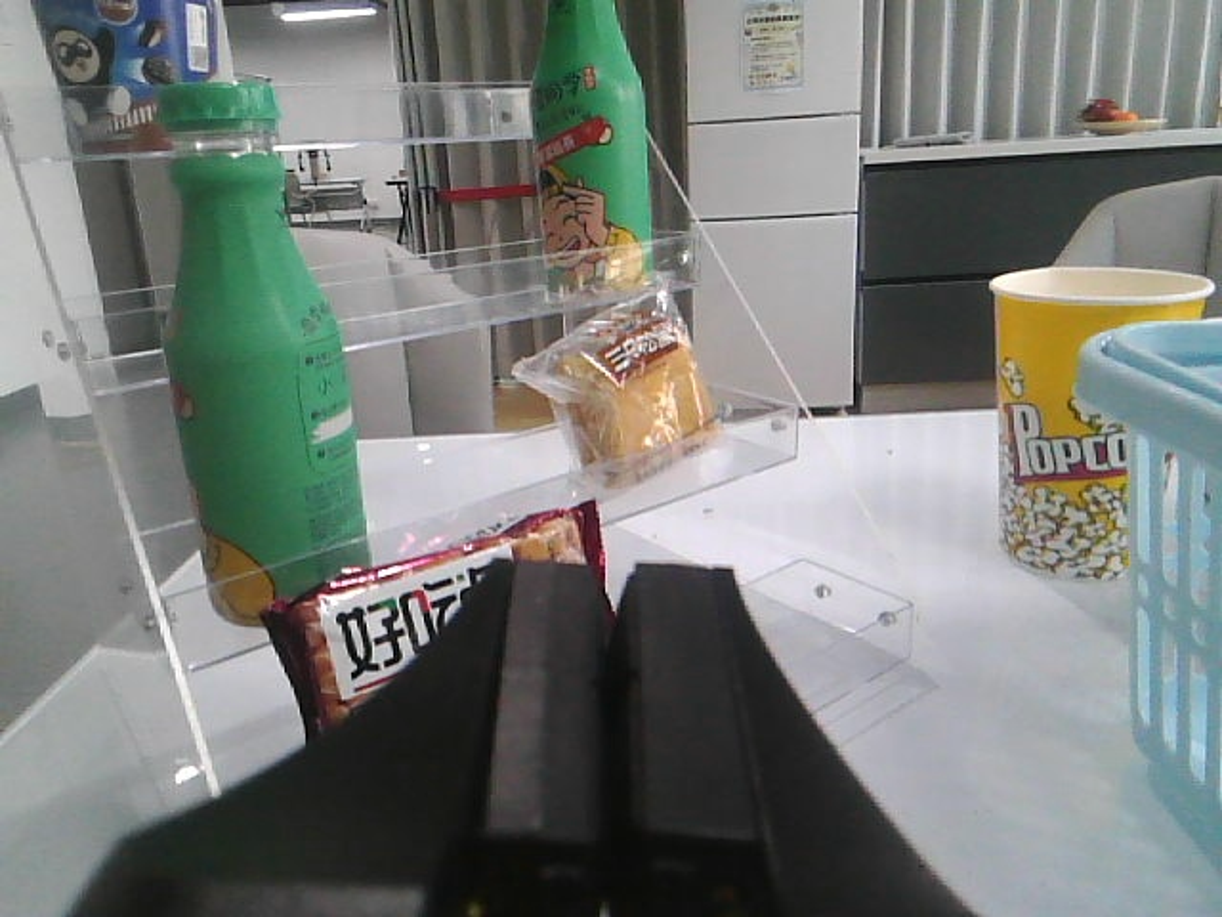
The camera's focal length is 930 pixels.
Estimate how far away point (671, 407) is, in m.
0.498
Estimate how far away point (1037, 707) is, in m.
0.461
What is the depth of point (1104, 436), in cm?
54.6
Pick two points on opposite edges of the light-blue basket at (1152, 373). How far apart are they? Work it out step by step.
Physical span ≈ 18.4 cm
Edges: (1149, 323), (1149, 759)
Apparent span = 759 − 323 = 436 px
